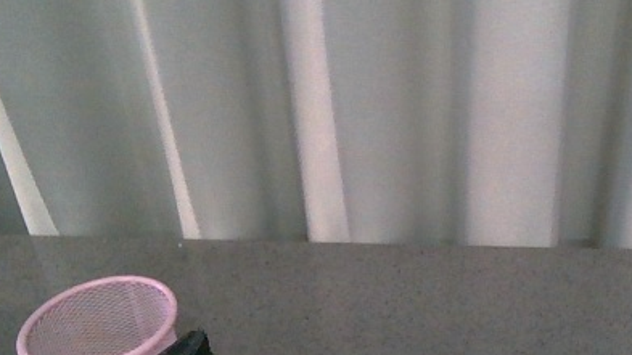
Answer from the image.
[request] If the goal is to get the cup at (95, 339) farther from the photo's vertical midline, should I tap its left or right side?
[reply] Right
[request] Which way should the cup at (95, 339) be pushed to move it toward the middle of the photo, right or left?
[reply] Right
